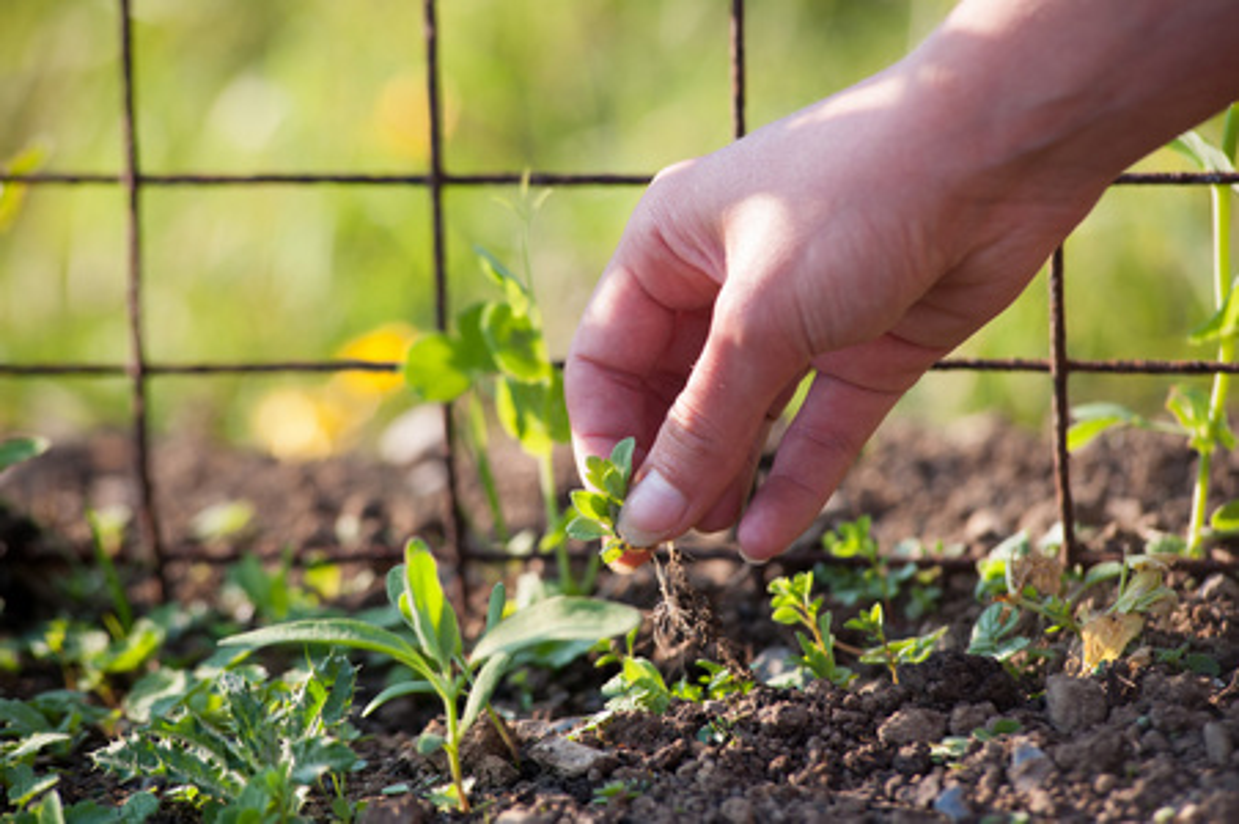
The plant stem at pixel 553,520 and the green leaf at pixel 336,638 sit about 152 millimetres from each other.
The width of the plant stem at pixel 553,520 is 4 millimetres.
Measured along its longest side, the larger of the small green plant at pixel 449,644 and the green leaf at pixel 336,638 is the small green plant.
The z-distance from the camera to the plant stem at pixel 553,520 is 689 millimetres.
